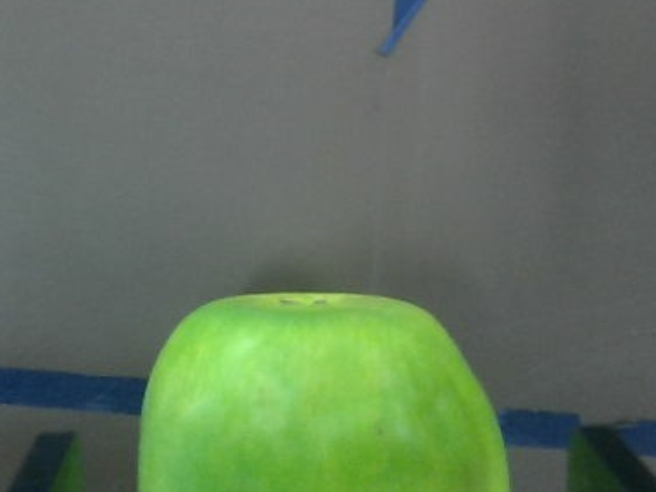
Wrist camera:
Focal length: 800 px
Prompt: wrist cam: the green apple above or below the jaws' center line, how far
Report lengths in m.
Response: Down: 0.016 meters

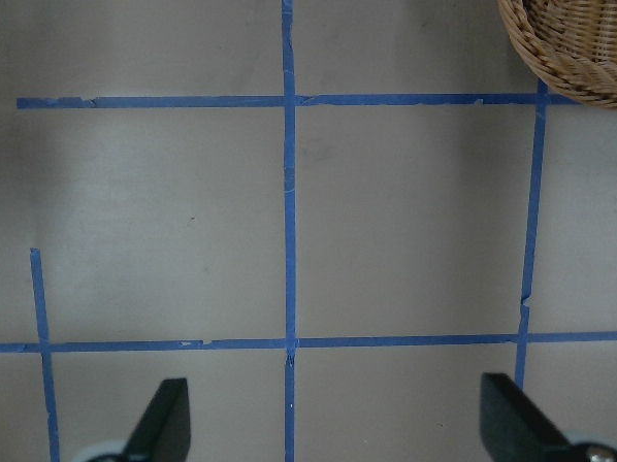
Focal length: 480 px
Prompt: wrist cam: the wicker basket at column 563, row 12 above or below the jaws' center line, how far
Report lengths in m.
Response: Up: 0.206 meters

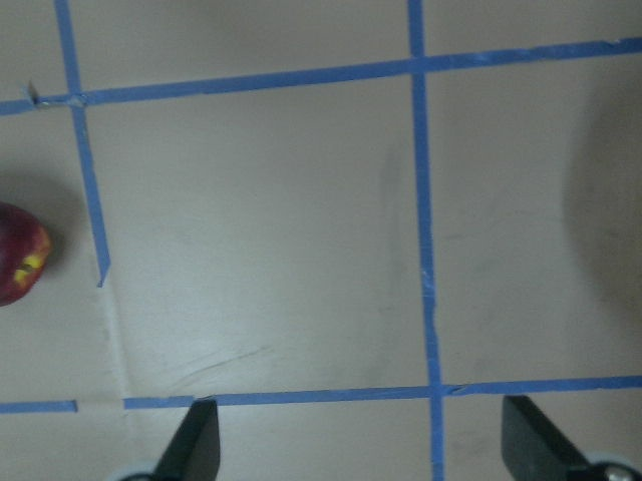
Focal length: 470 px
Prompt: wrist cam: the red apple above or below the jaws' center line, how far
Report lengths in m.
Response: Up: 0.038 meters

